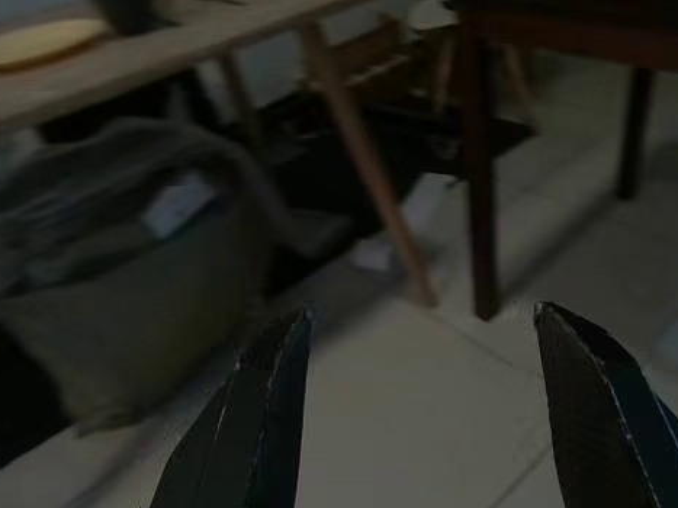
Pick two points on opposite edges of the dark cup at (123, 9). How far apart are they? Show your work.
Real size ≈ 7.2 cm
Opposite edges: (102, 14), (154, 4)
Size in pixels = sqrt((154 - 102)^2 + (14 - 4)^2) = 53 px
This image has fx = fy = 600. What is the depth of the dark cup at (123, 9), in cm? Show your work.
Depth = focal length * real size / size in pixels = 600 * 7.2 / 53 = 81.5 cm
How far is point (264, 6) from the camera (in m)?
0.891
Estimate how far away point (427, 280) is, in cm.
126.7
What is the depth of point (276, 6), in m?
0.881
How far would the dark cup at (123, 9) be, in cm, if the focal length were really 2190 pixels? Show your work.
Depth = focal length * real size / size in pixels = 2190 * 7.2 / 53 = 297.5 cm
